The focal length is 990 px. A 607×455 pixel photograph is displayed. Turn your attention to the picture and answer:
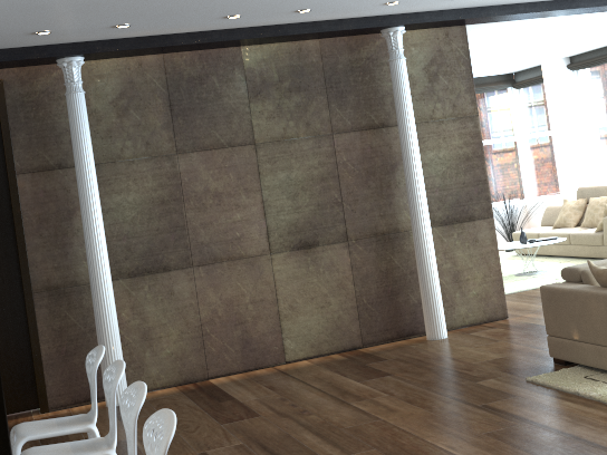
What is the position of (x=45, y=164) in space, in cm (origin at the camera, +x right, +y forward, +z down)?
(-218, 834, -53)

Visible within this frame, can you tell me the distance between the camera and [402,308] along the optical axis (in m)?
9.36

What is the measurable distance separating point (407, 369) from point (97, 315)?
2572 millimetres

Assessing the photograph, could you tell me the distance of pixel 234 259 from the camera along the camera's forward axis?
29.1 ft

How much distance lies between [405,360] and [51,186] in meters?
3.32

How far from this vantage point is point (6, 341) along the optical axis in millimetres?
8487

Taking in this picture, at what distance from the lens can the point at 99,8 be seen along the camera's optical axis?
22.2 ft

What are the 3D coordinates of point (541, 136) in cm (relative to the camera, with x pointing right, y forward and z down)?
(417, 1723, -159)

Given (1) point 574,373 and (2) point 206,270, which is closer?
(1) point 574,373

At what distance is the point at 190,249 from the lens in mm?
8738

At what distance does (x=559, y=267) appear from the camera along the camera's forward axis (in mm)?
12988

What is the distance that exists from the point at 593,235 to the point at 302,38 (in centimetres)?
604

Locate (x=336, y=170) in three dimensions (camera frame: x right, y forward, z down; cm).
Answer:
(31, 916, -54)

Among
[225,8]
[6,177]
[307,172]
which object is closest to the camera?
[225,8]

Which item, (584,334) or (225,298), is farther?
(225,298)

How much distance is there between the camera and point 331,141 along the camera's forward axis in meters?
9.14

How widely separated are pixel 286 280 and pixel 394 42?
7.86ft

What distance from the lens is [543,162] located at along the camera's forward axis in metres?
17.3

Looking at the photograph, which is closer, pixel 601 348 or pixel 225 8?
pixel 601 348

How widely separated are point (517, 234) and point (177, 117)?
7.75 m

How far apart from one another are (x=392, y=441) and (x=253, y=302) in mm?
3116

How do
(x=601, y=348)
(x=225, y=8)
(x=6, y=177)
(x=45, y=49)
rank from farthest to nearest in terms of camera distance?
(x=6, y=177) → (x=45, y=49) → (x=225, y=8) → (x=601, y=348)

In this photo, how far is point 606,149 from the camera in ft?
51.0
